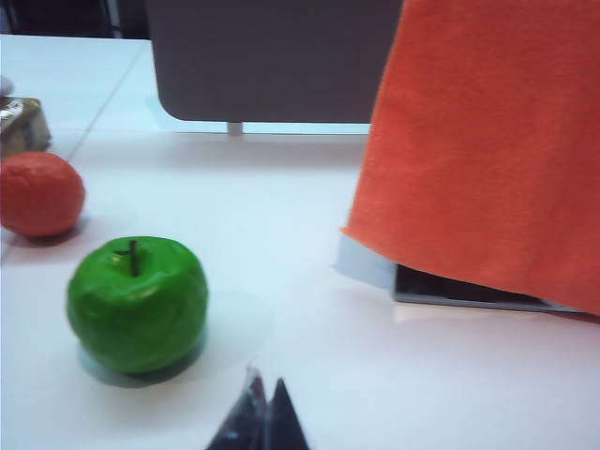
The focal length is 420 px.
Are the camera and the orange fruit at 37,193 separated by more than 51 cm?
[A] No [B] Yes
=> A
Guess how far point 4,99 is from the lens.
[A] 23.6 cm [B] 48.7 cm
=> B
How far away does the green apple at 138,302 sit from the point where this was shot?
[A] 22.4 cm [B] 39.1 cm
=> A
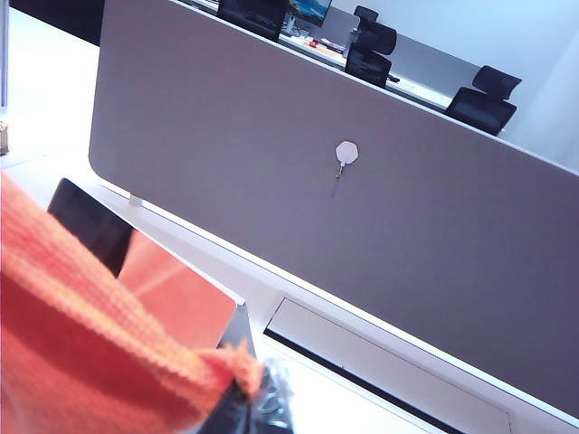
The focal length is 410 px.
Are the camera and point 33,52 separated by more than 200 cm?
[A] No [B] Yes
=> A
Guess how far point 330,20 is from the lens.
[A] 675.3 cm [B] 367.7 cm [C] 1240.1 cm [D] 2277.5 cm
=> B
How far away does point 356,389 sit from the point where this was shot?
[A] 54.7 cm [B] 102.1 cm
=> A
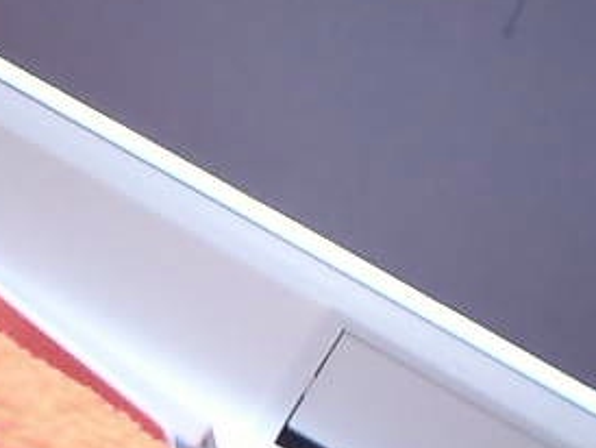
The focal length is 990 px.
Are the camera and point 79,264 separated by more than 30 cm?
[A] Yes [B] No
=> A
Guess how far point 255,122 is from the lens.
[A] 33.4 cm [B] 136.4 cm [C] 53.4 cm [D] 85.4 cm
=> C
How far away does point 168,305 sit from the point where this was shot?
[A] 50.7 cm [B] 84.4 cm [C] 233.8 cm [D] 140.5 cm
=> A
